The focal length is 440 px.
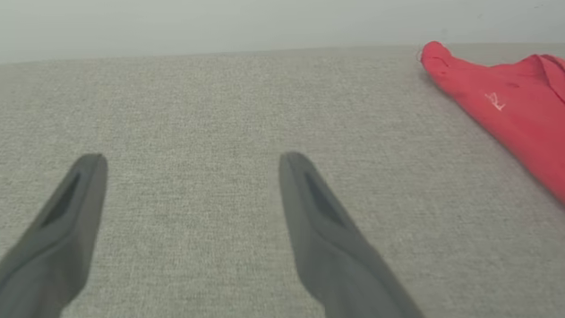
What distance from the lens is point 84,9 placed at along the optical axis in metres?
0.524

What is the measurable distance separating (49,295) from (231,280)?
0.444 feet

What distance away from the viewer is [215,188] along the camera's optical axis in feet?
0.801

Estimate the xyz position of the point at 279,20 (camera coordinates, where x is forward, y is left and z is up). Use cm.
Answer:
(56.5, 0.4, 18.0)

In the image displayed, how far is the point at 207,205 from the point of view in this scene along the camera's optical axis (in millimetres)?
234

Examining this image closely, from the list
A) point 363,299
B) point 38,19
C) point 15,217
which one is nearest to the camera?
point 363,299

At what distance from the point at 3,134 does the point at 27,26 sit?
0.326 metres

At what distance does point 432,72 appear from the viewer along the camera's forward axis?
1.129 ft

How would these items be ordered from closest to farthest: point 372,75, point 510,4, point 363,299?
point 363,299 → point 372,75 → point 510,4

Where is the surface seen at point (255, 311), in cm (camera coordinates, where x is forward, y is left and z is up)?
(18.9, 1.2, -6.4)

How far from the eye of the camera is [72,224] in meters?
0.076

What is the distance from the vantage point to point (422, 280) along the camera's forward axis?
206 mm

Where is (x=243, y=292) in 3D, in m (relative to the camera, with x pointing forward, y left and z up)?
(0.195, 0.018, -0.059)

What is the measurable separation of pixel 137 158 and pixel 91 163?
0.177 meters

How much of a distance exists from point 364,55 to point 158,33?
11.30 inches

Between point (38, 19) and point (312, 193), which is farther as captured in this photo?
point (38, 19)

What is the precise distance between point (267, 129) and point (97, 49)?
0.384 metres

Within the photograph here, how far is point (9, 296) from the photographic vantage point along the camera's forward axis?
6.2 cm

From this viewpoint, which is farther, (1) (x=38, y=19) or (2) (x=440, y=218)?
(1) (x=38, y=19)

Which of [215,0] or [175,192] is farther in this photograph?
[215,0]

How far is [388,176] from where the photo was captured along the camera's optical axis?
0.847ft

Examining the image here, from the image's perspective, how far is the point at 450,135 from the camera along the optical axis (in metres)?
0.292

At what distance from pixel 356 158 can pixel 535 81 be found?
0.162 meters
